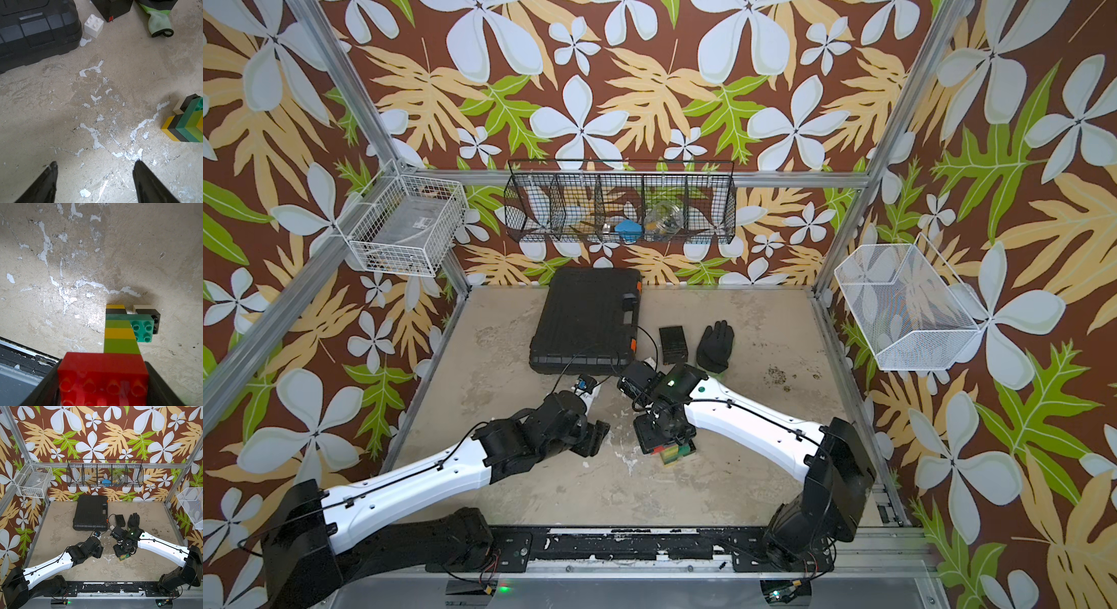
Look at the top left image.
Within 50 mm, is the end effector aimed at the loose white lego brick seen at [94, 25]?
No
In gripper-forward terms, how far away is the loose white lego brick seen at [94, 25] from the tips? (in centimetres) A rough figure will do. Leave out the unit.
22
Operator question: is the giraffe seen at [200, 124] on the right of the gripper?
Yes
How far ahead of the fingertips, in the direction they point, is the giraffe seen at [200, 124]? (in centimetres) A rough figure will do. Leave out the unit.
6
